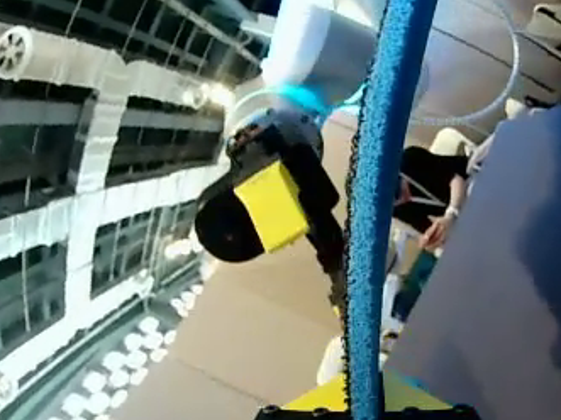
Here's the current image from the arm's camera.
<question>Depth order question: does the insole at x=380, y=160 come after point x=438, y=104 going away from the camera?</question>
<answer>no</answer>
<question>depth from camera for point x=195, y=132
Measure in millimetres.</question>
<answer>roughly 6650 millimetres</answer>
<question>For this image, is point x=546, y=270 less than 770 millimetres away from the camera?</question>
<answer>yes</answer>
